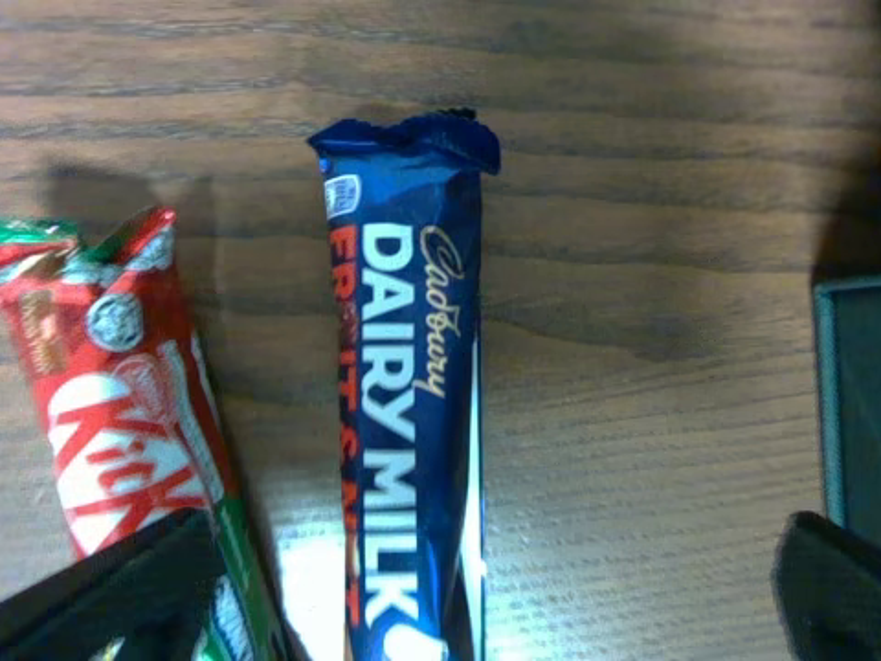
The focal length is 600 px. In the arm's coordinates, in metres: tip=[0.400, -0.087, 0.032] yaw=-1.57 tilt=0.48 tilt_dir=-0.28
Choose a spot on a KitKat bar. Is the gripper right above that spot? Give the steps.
KitKat bar: at (87, 300)
Where the gripper would land: (469, 498)
Gap right in the image ≈ -0.067 m
Gap up in the image ≈ 0.038 m
Image right, in the arm's axes = (cos(yaw), sin(yaw)) = (cos(-1.57), sin(-1.57)) = (0.001, -1.000)
Image up, in the arm's axes = (-sin(yaw), cos(yaw)) = (1.000, 0.001)
Move = gap right × image right + gap up × image up = -0.067 × (0.001, -1.000) + 0.038 × (1.000, 0.001) = (0.038, 0.067) m
Goal = tip + move = (0.400, -0.087) + (0.038, 0.067) = (0.438, -0.020) m
Length of the move = √(0.038² + 0.067²) = 0.077 m
Lined up (within 0.02 m)? 0.077 ≥ 0.02, so no
